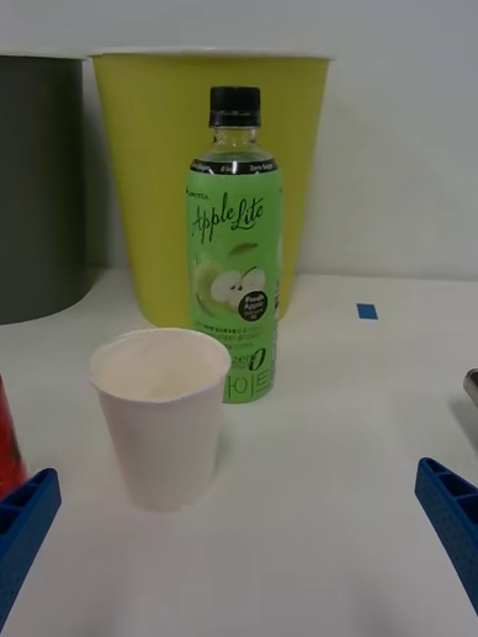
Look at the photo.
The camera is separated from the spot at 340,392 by 14 inches.
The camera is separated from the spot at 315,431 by 13 inches.
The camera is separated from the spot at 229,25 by 19 inches.
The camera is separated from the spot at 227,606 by 8 inches.
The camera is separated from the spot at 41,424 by 13 inches.
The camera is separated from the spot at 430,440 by 12 inches.
